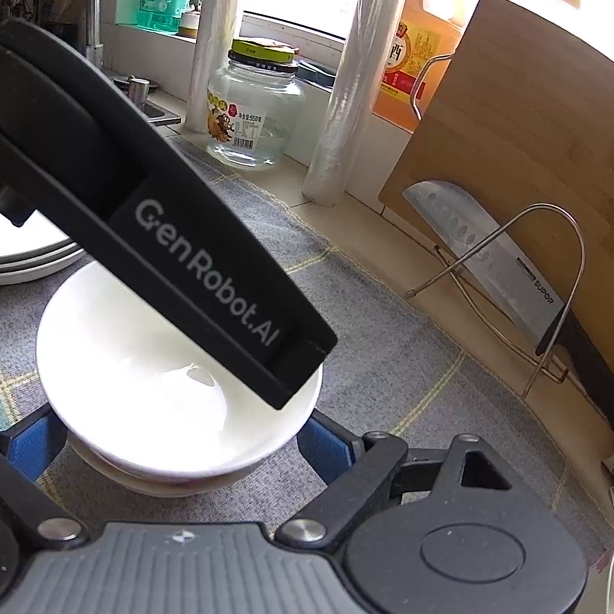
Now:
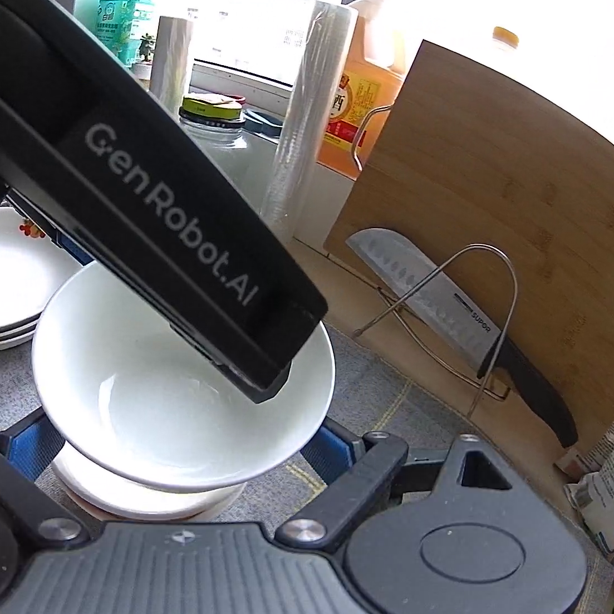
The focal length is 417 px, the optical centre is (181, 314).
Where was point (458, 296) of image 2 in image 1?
[520, 261]
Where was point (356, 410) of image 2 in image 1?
[406, 376]
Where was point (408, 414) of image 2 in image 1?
[460, 387]
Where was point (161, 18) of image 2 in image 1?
out of view
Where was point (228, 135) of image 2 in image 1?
[280, 80]
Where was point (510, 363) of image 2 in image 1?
[570, 341]
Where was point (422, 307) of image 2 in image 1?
[481, 270]
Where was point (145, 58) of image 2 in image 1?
[194, 8]
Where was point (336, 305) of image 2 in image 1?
[388, 263]
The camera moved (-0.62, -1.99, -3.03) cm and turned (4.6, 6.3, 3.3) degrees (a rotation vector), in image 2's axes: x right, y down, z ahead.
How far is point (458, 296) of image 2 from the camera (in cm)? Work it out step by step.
In image 1: (520, 261)
Lens distortion: too large to triangulate
Depth: about 30.5 cm
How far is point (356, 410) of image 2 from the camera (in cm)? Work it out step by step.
In image 1: (406, 376)
Lens distortion: too large to triangulate
Depth: about 31.3 cm
